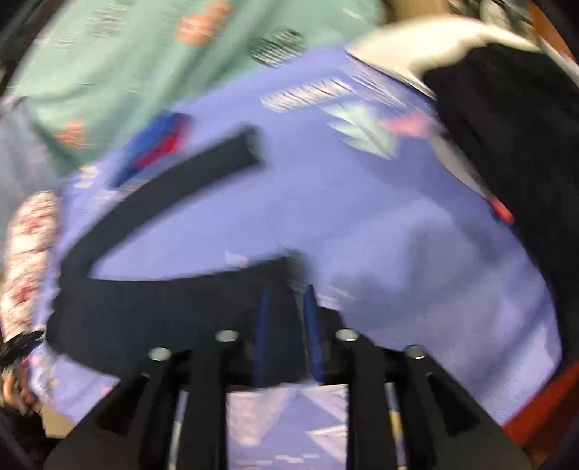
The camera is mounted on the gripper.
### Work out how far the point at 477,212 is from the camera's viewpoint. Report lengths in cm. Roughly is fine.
About 19 cm from the camera.

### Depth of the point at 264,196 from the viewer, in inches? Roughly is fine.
Roughly 12 in.

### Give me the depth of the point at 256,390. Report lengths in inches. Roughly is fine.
Its depth is about 6 in.

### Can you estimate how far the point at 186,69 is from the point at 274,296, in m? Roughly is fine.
It's about 0.64 m.

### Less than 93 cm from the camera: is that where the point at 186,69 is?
Yes.

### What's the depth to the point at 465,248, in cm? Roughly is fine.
18 cm from the camera.

